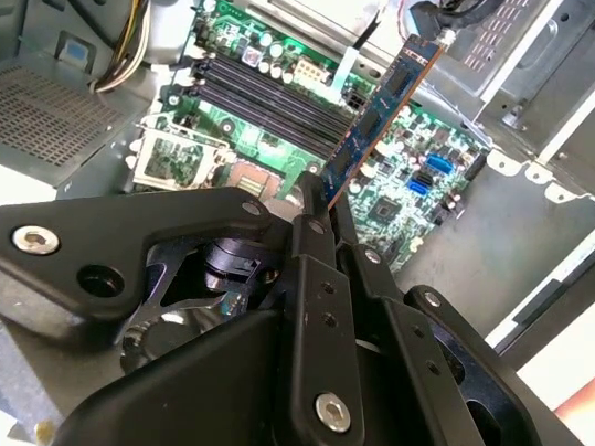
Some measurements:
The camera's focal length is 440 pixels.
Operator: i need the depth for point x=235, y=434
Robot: 6.1 cm, roughly.
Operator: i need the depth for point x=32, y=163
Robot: 21.2 cm, roughly.
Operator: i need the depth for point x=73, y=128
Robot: 25.5 cm, roughly.
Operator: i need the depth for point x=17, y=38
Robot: 30.6 cm, roughly.
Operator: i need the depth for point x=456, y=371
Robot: 10.2 cm, roughly.
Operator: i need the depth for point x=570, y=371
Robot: 57.2 cm, roughly.
